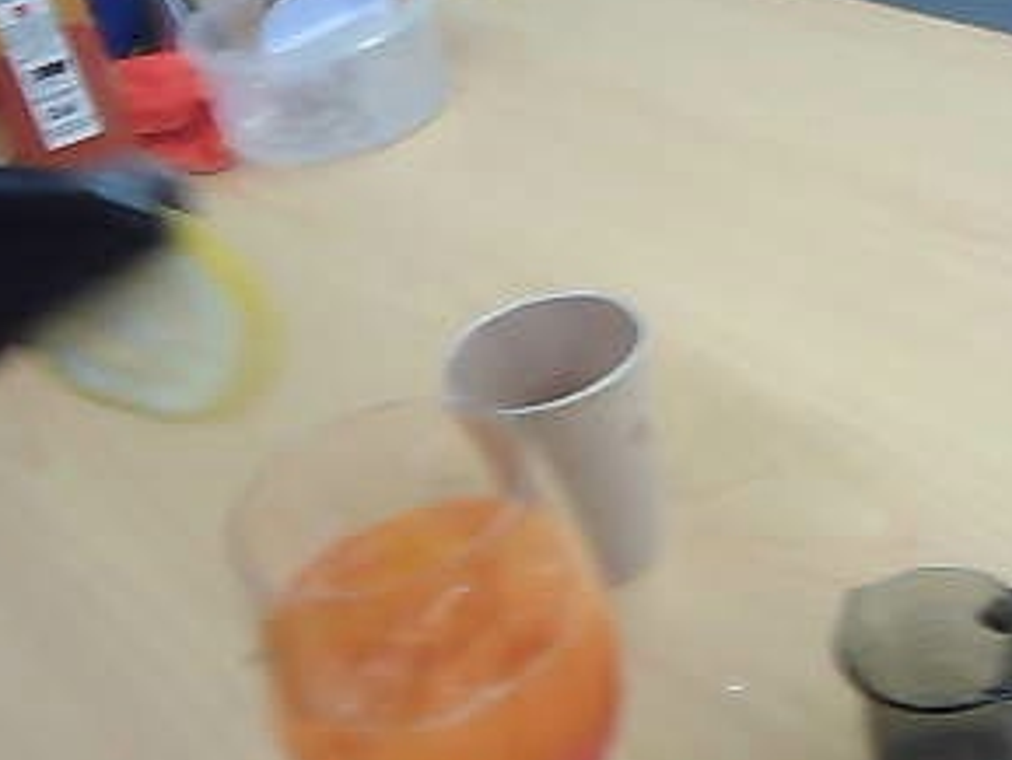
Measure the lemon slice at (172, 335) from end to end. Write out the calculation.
Real size ≈ 3.8 cm
Opposite edges: (101, 400), (247, 269)
Apparent size = √((247 - 101)² + (400 - 269)²) = 196 px
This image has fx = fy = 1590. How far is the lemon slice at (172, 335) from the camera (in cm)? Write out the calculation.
Distance = focal length · real size / apparent size = 1590 · 3.8 / 196 = 30.8 cm
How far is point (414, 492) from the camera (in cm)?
36.4
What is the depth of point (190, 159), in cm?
97.7
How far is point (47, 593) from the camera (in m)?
0.651
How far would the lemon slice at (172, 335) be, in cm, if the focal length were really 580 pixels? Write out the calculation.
Distance = focal length · real size / apparent size = 580 · 3.8 / 196 = 11.2 cm
